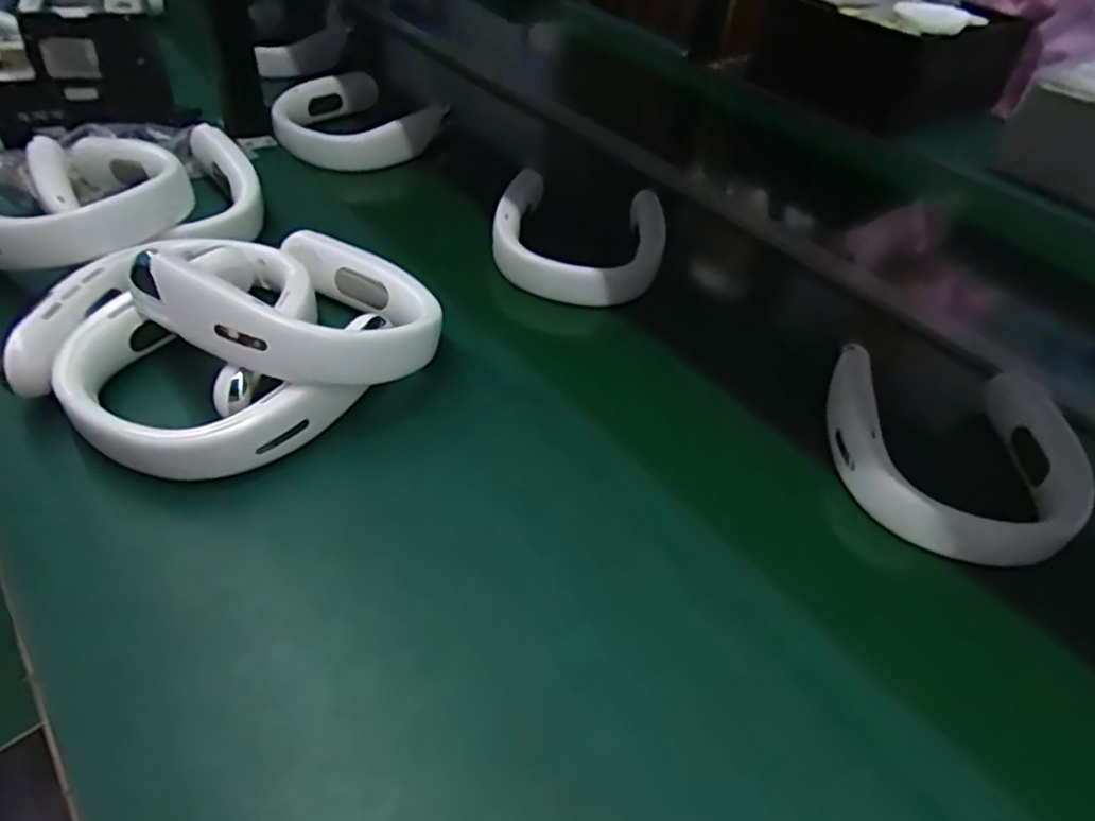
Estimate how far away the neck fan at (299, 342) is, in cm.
54.0
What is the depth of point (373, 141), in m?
0.863
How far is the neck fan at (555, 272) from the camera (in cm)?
73.6
